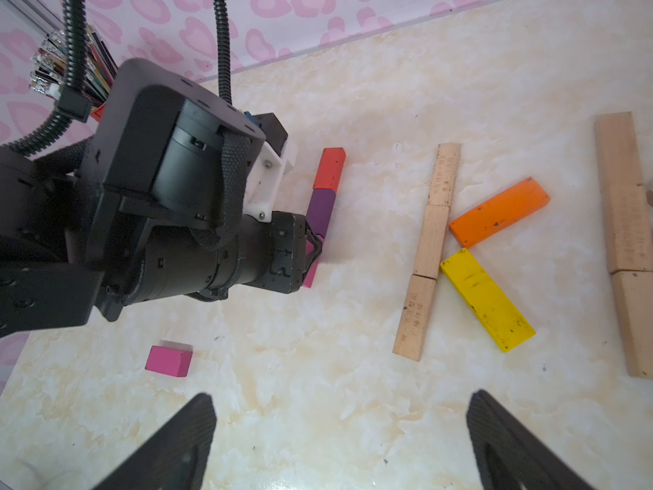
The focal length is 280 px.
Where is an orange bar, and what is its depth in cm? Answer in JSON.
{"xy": [499, 212], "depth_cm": 27.8}
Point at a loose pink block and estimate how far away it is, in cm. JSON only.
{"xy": [168, 360], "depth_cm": 35.7}
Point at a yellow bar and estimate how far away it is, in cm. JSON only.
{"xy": [486, 299], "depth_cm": 25.6}
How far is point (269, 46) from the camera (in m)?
0.545
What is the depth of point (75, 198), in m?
0.148
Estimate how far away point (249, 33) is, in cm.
53.0
